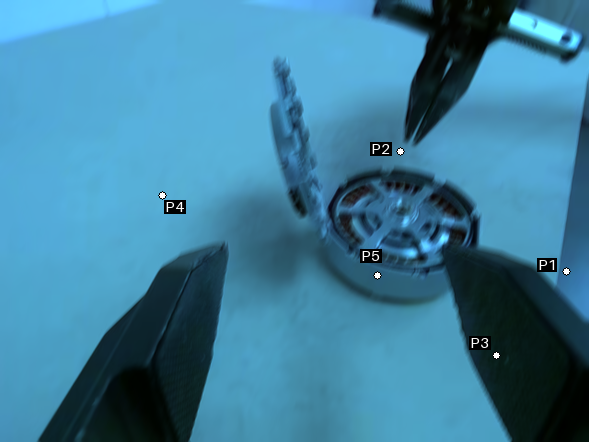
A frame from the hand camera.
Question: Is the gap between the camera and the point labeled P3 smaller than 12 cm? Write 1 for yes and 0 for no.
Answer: 1

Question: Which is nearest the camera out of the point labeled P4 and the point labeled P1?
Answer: point labeled P1

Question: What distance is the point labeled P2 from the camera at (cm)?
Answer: 30.3

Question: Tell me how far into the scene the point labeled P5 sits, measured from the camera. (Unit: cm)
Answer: 18.7

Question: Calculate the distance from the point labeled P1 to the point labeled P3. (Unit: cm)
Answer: 17.1

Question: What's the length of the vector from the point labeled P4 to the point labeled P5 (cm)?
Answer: 16.4

